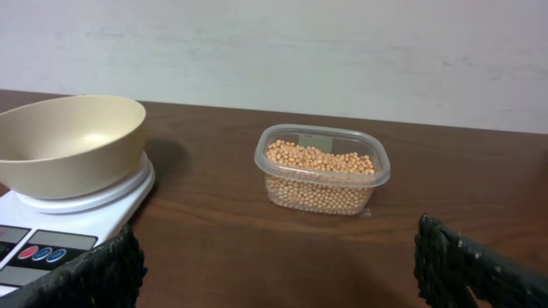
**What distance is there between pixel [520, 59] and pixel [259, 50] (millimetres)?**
501 mm

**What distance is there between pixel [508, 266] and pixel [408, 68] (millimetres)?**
571 mm

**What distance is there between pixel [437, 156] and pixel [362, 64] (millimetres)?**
223 mm

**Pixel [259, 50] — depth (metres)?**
0.558 m

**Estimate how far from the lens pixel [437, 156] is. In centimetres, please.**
48.9 cm

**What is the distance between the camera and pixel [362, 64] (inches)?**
21.8 in

